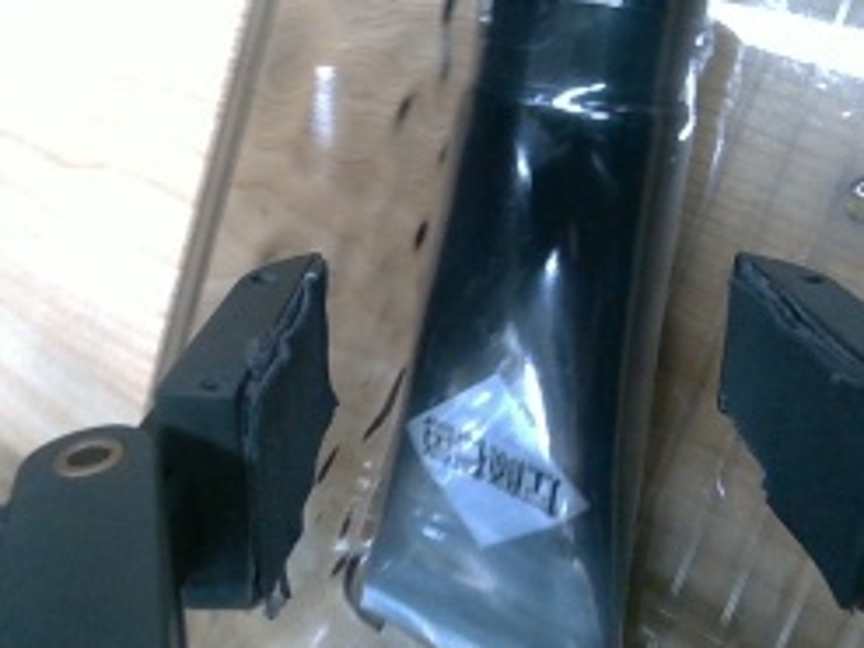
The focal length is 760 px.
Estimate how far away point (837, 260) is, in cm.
13.7
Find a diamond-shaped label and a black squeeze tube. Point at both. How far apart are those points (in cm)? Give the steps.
Diamond-shaped label: pixel (480, 439), depth ≈ 14.3 cm
Black squeeze tube: pixel (540, 324), depth ≈ 13.3 cm
Offset in the image plane ≈ 2.5 cm
Depth offset = 14.3 - 13.3 = 1.0 cm
Distance = √(offset in the image plane² + depth offset²) = √(2.5² + 1.0²) = 2.7 cm
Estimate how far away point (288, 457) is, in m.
0.082
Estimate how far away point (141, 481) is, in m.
0.063
